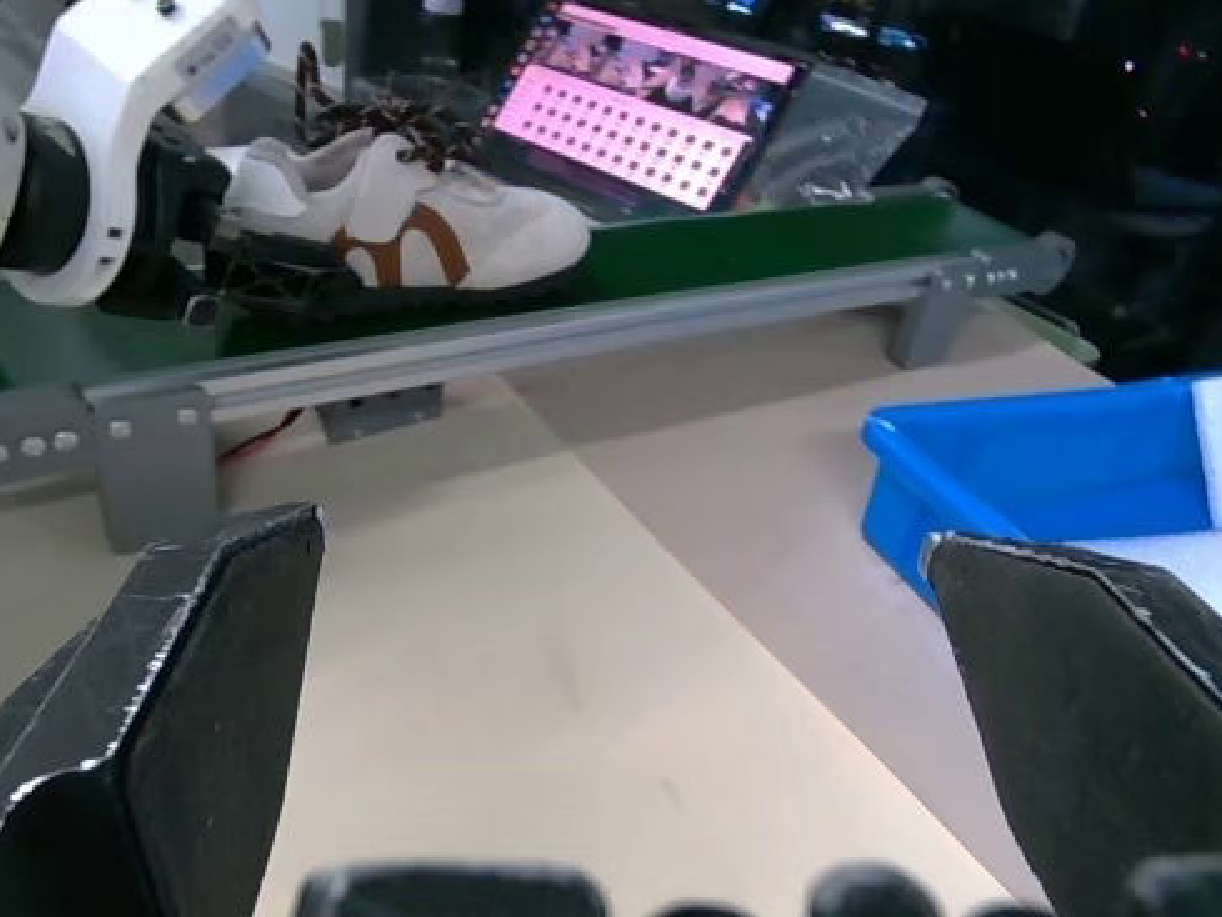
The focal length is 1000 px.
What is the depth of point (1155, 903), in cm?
5.1
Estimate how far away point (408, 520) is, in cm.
42.7
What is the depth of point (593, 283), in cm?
48.4
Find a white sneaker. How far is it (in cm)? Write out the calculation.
Position in the image: (406, 223)
Opposite edges: (230, 150), (556, 279)
Size in the image = √((556 - 230)² + (279 - 150)²) = 351 px
Actual size ≈ 15.3 cm
Distance = focal length · actual size / size in the image = 1000 · 15.3 / 351 = 43.6 cm
